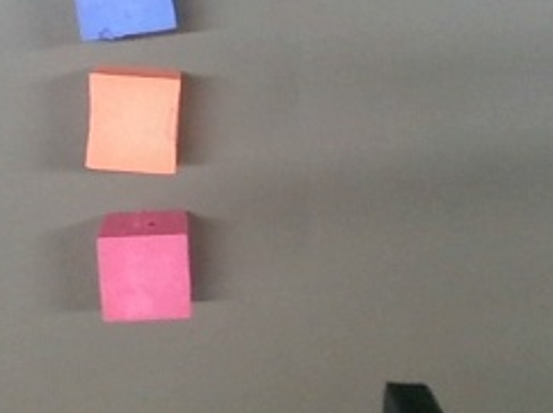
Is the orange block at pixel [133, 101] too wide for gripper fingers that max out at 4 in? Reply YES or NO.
NO
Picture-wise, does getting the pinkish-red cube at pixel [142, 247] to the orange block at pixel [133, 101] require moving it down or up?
up
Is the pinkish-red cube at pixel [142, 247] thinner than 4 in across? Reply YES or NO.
YES
